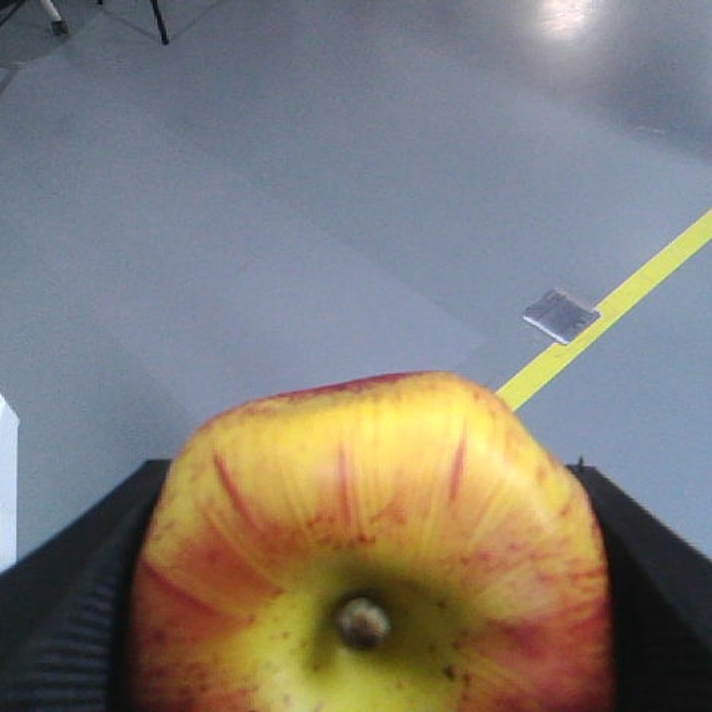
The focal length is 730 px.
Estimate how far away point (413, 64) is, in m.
2.285
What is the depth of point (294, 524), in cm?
8.9
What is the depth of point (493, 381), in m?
1.413
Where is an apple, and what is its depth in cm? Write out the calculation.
Pixel: (367, 545)
Edge pixels: (144, 542), (601, 542)
Apparent span = 601 - 144 = 457 px
Actual span ~ 5.9 cm
Distance = focal length * actual span / apparent span = 730 * 5.9 / 457 = 9.4 cm
